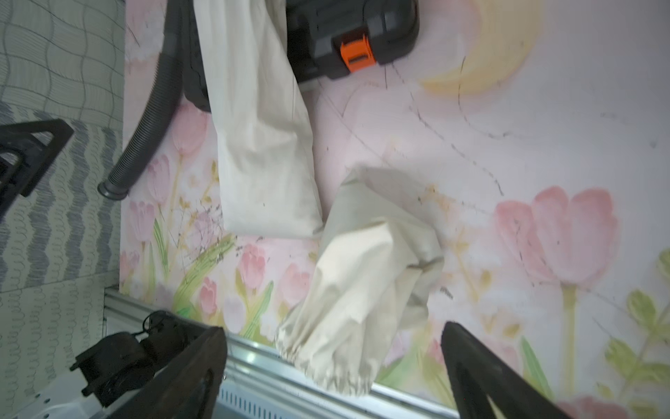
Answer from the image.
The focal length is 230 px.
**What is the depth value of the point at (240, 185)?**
~30.4 centimetres

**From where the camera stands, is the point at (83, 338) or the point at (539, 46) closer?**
the point at (539, 46)

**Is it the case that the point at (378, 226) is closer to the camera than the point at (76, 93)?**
yes

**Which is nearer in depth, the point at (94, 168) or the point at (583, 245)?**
the point at (583, 245)

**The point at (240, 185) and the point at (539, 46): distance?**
~38.1 centimetres

